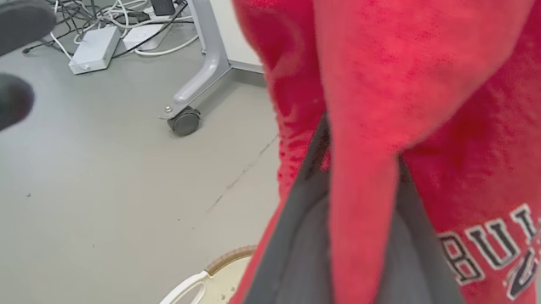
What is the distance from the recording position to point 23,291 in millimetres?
750

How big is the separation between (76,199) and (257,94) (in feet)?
1.342

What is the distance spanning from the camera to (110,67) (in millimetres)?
1228

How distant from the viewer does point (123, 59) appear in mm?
1252

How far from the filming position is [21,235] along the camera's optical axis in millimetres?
838

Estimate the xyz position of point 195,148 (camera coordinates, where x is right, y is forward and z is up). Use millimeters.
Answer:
(-152, 904, 11)

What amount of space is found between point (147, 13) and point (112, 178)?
2.308ft

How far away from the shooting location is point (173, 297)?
474 mm

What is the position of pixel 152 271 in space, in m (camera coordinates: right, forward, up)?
(-0.178, 0.717, -0.182)

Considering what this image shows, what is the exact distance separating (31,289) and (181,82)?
1.776ft

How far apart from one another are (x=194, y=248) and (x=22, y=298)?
0.265 m

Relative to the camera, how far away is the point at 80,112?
42.89 inches

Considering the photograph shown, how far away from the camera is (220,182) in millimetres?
821

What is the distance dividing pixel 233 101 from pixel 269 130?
155mm

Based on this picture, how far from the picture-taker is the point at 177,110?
902mm

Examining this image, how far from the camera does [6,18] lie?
109 mm

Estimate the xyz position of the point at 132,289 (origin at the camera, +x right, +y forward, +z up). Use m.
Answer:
(-0.203, 0.702, -0.204)

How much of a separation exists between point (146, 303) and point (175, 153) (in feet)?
1.036
